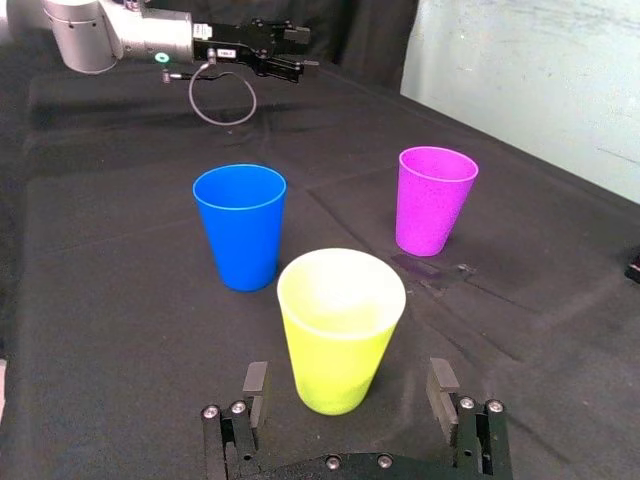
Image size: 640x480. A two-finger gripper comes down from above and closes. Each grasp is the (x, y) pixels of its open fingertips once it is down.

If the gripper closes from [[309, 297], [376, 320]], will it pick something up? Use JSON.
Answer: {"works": false, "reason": "too_narrow"}

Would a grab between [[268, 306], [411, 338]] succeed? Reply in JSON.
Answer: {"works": true}

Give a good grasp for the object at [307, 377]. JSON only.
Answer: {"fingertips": [[260, 316], [416, 336]]}

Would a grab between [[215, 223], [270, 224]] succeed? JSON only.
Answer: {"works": false, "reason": "too_narrow"}

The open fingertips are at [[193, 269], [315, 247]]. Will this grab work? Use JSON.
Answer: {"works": false, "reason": "slips"}

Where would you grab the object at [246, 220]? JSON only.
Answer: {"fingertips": [[183, 224], [300, 216]]}

